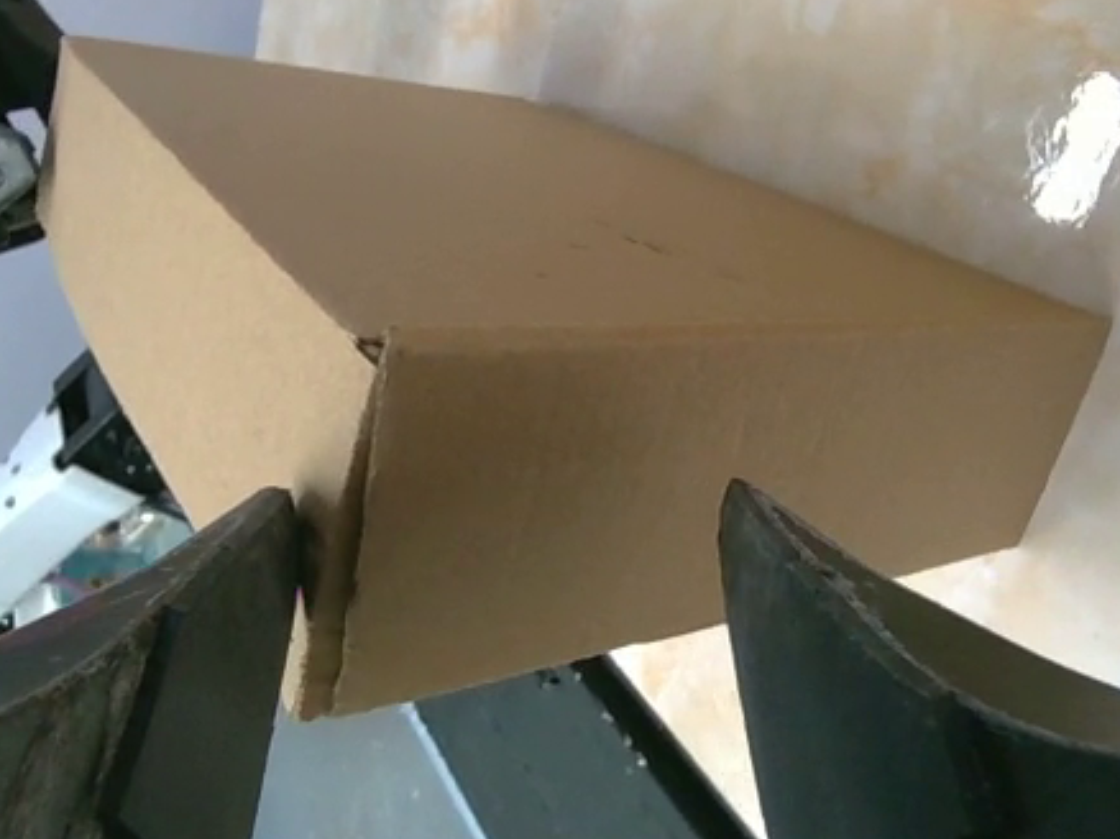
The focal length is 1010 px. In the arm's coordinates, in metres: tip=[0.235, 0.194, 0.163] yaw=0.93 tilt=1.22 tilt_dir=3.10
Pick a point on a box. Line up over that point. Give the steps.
Box: pixel (502, 331)
Going straight down, the gripper lands at: (514, 507)
Gap right in the image ≈ 0.009 m
Gap up in the image ≈ 0.026 m
Image right, in the arm's axes = (cos(yaw), sin(yaw)) = (cos(0.93), sin(0.93)) = (0.598, 0.802)
Image up, in the arm's axes = (-sin(yaw), cos(yaw)) = (-0.802, 0.598)
Move = gap right × image right + gap up × image up = 0.009 × (0.598, 0.802) + 0.026 × (-0.802, 0.598) = (-0.015, 0.023) m
Goal = tip + move = (0.235, 0.194) + (-0.015, 0.023) = (0.220, 0.217) m
Distance to move = √((-0.015)² + 0.023²) = 0.027 m
Lined up before moving (within 0.02 m)? 0.027 ≥ 0.02, so no
